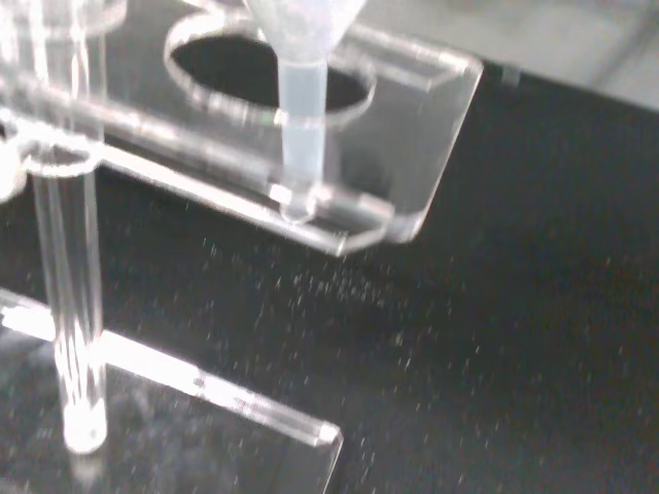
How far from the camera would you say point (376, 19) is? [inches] Somewhere near 41.4 inches.
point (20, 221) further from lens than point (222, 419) yes
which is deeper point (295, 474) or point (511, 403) point (511, 403)
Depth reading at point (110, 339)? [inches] Depth: 12.1 inches.
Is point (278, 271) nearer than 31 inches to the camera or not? yes
